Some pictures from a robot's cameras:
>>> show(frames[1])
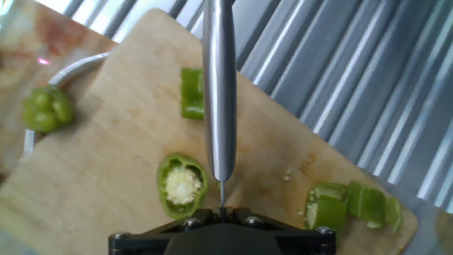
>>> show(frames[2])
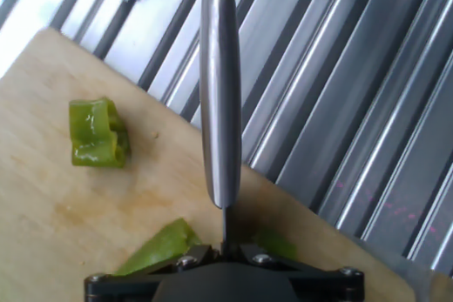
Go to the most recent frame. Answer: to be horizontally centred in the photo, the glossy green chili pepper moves right.
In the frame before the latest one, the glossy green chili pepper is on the left.
